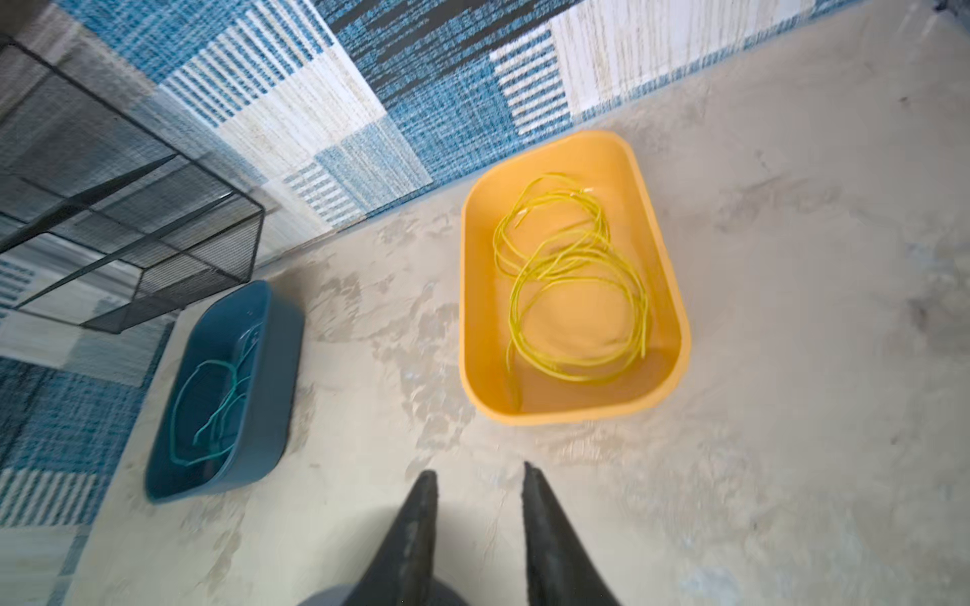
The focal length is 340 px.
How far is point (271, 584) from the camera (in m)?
0.340
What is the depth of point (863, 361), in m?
0.223
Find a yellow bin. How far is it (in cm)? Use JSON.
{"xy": [523, 398], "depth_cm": 30.7}
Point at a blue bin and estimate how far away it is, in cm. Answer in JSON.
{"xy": [254, 427], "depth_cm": 36.6}
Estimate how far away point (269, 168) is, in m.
0.487
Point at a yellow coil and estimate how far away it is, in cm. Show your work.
Location: (577, 249)
Edges: (559, 174), (583, 381)
Size in the image = √((583 − 559)² + (381 − 174)²) = 208 px
Actual size ≈ 20.3 cm
Distance from the camera = focal length × actual size ÷ size in the image = 340 × 20.3 ÷ 208 = 33.2 cm
